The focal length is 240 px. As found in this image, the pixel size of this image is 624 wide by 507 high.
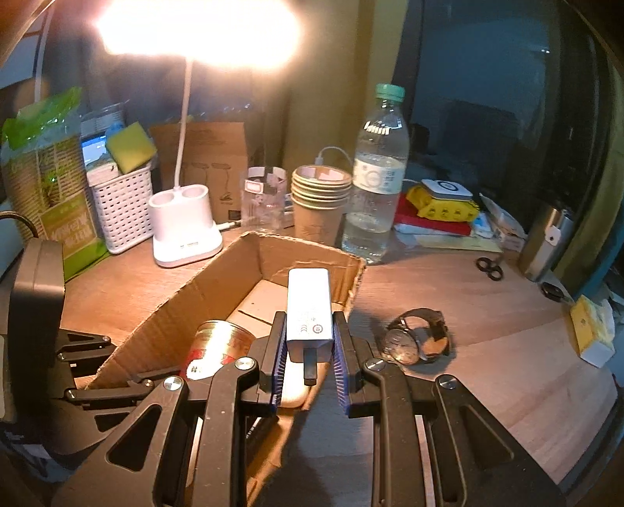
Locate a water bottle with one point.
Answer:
[374, 187]

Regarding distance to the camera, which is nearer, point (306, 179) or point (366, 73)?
point (306, 179)

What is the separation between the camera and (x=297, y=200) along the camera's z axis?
0.927 ft

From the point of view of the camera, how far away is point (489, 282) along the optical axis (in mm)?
309

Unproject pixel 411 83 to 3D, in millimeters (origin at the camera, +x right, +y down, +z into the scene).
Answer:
(228, -379, 397)

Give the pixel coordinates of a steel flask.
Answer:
(546, 242)

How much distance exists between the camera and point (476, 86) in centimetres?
39.1

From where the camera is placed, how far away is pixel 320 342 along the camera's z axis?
3.97 inches

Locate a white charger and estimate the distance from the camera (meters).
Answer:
[310, 308], 0.111 meters

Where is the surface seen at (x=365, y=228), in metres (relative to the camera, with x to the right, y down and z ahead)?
(0.072, -0.034, 0.299)

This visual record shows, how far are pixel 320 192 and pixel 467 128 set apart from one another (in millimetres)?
514

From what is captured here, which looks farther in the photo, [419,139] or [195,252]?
[419,139]

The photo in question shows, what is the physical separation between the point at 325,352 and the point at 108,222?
1.106 ft

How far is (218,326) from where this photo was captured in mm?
163

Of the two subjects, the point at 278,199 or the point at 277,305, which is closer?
the point at 277,305

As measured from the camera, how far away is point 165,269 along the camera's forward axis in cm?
28.0

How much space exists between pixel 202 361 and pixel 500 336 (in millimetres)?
333

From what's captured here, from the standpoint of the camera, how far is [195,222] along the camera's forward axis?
314 mm

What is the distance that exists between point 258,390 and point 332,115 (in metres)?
0.42

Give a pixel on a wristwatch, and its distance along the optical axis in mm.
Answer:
(417, 341), 184 mm

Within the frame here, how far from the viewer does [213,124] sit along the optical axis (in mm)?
263
